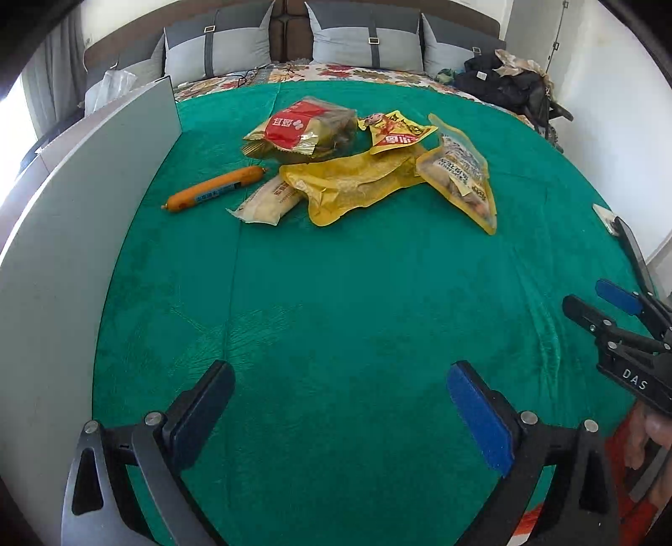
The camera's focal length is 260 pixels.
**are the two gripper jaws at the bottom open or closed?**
They're open, with a wide gap between them.

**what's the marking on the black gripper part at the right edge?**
It has the letters DAS printed in white.

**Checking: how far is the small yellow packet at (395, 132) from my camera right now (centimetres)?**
21.0 cm.

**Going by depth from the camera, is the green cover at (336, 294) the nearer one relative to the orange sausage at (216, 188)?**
Yes.

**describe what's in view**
A gripper with black and blue jaws is over a green sheet with several food packets and an orange sausage-shaped item on it, with grey pillows against a brown headboard behind.

